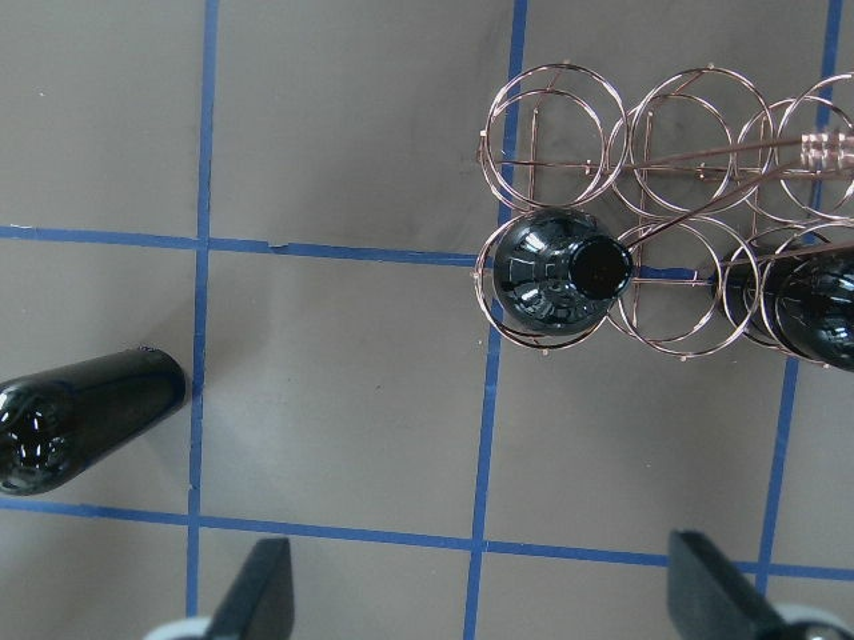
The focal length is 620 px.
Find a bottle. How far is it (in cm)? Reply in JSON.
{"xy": [67, 416], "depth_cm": 36.5}
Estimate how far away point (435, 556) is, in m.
0.523
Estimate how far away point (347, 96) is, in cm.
48.5
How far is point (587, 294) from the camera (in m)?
0.240
